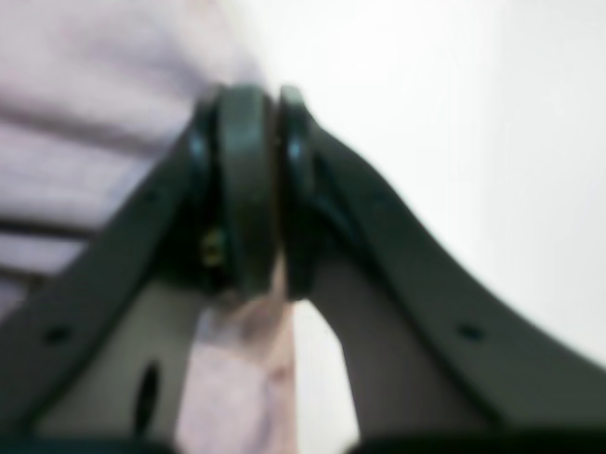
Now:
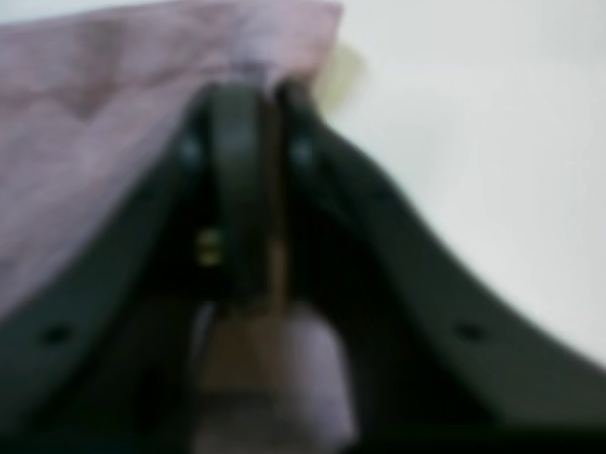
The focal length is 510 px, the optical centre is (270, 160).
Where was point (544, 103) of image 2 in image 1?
out of view
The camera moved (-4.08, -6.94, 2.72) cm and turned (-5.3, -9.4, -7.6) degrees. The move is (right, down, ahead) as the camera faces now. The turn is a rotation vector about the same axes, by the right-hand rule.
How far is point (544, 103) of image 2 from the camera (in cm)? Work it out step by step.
In image 1: out of view, so can't triangulate
Estimated depth: about 12.4 cm
